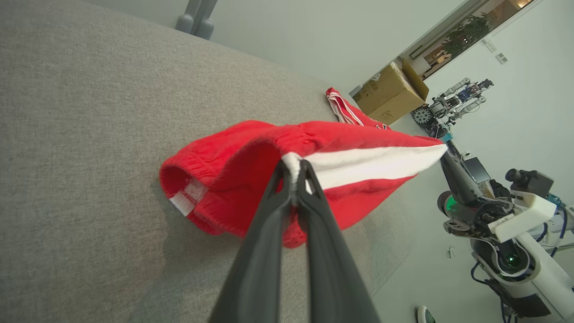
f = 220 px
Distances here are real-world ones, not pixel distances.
Input: How much is the distance from the point at (x=258, y=62) to the point at (x=119, y=78)? Roughly is fine.
Output: Around 24 cm
Input: What is the distance between the camera and the point at (x=219, y=64)? Roughly is fine.
Output: Around 33 cm
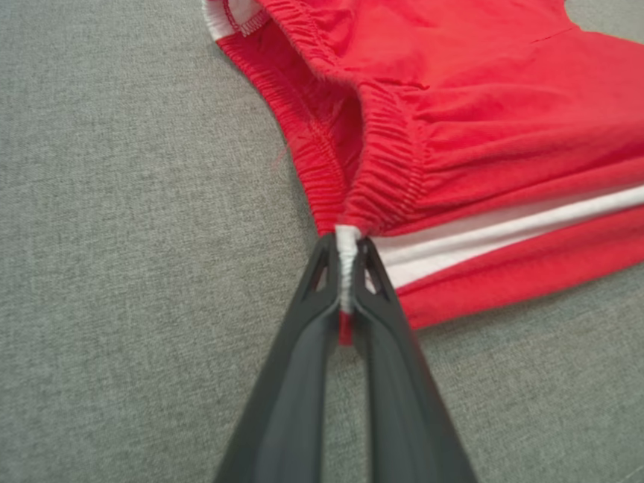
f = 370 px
Input: How much is the distance from the point at (x=522, y=326) to the point at (x=247, y=327)? Roughly is fine.
Output: Around 11 cm
Input: What is the distance between the camera and the point at (x=93, y=384)? Roughly is fine.
Output: Around 12 cm
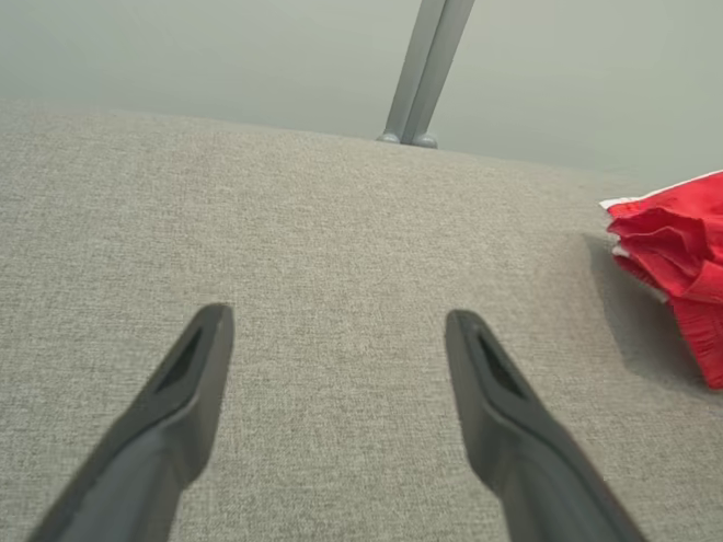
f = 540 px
Input: How much is the distance from the point at (x=98, y=535) to the point at (x=13, y=514)? Roughly is fine.
Output: Around 14 cm
Input: What is the distance between the camera and the point at (x=98, y=535)? Roughly is fine.
Output: Around 6 cm
